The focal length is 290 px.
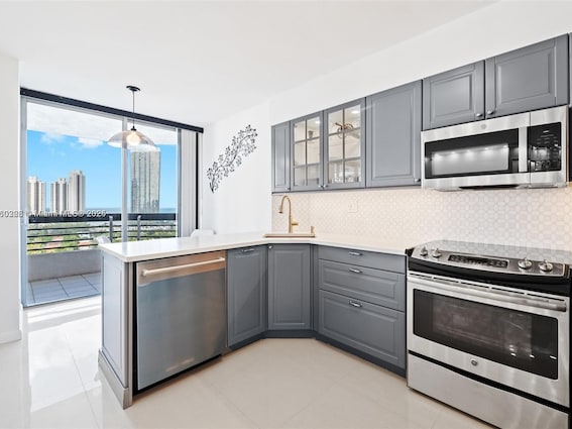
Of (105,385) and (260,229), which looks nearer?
(105,385)

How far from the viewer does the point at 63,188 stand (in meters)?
4.10

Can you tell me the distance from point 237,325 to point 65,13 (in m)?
2.72

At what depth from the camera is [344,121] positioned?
2.82 m

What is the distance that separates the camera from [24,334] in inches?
119

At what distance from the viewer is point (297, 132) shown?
330 cm

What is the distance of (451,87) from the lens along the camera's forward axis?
2.10 m

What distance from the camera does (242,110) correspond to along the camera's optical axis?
174 inches

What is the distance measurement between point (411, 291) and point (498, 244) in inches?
31.4

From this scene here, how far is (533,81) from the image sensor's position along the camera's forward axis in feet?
5.68

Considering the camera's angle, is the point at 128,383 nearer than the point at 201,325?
Yes

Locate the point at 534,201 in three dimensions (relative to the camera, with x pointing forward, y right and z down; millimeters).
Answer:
(1986, 1750, -92)

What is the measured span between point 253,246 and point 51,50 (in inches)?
99.2

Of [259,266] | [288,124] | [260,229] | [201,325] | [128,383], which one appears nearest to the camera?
[128,383]

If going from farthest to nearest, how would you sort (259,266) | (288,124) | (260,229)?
(260,229) > (288,124) > (259,266)

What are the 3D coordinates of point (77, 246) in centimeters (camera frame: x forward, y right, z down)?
(449, -307, 48)

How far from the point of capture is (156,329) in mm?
2034

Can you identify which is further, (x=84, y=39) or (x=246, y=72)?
(x=246, y=72)

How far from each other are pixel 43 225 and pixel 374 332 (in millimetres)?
4384

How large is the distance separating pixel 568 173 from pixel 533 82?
0.60 metres

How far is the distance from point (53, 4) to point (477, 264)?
3300 mm

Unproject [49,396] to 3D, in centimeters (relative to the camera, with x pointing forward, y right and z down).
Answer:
(203, -157, 121)

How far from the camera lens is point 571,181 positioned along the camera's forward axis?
1.60 metres
